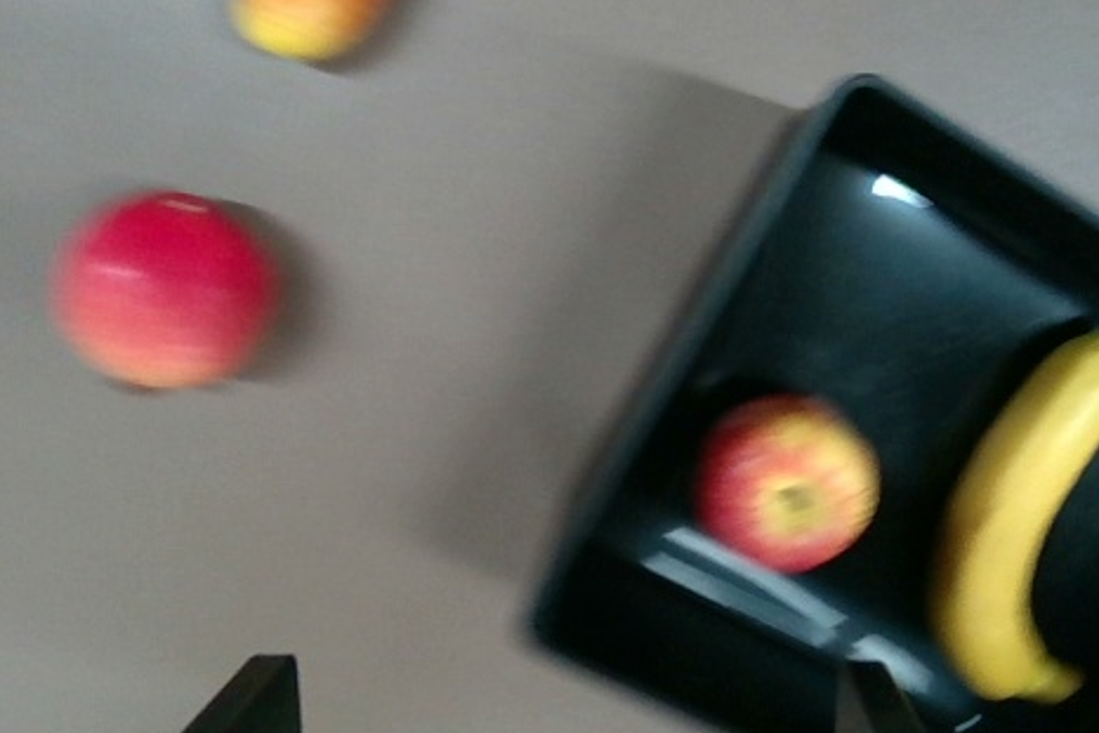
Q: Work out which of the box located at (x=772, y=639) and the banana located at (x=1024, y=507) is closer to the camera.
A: Should be the banana.
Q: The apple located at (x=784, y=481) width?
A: Somewhere near 73 millimetres.
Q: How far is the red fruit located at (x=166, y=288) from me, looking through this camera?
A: It's 343 millimetres away.
